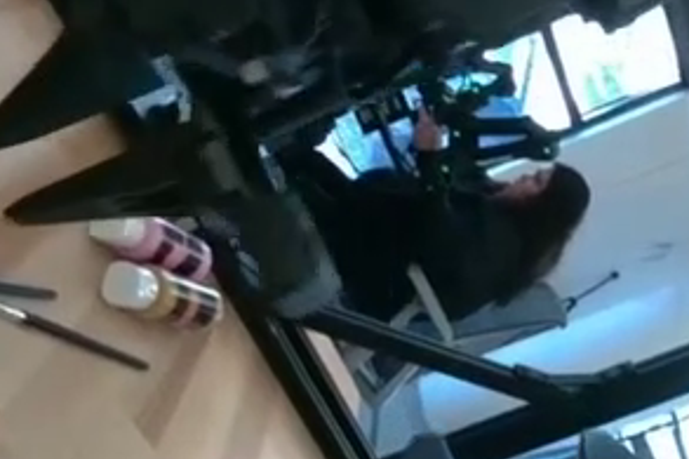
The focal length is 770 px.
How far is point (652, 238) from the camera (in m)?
4.71
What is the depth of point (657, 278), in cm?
476.8
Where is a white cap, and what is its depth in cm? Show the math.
Location: (132, 283)
Edge pixels: (103, 278), (159, 297)
Size in the image = √((159 - 103)² + (297 - 278)²) = 59 px
Real size ≈ 3.4 cm
Depth = focal length × real size / size in the image = 770 × 3.4 / 59 = 44.4 cm
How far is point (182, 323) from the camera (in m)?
0.51
